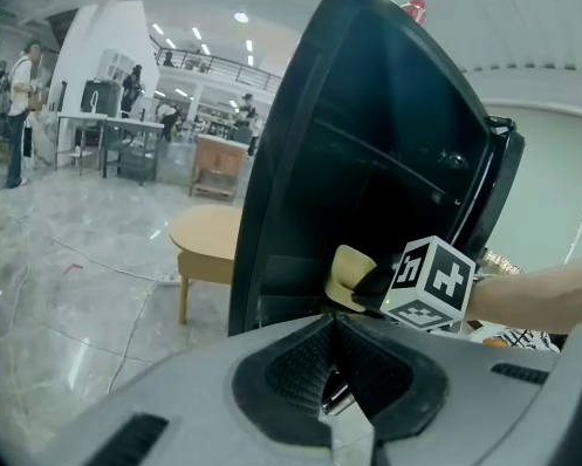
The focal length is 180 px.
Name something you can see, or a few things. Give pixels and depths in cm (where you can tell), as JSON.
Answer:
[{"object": "low wooden table", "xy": [212, 235], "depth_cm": 71.8}, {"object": "container", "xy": [351, 274]}]

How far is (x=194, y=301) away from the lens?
3.035 ft

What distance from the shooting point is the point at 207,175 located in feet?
7.150

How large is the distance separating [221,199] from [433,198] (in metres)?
2.421

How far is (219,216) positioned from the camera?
882 millimetres

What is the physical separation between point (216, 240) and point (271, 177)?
0.610m

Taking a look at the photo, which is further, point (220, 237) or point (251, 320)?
point (220, 237)

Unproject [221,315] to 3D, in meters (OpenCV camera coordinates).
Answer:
(-0.378, 0.437, 0.905)

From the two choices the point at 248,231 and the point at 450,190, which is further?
the point at 450,190

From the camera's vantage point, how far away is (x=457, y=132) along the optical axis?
197mm

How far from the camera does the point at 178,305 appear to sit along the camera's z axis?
2.847 feet

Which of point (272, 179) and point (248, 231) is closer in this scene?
point (272, 179)

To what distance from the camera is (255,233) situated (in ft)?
0.600

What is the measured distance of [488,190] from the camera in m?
0.187

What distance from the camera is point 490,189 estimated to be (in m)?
0.185

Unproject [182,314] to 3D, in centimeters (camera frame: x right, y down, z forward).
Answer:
(-53.8, 38.9, 78.7)

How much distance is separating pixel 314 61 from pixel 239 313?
0.292 m

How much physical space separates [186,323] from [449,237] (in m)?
1.083
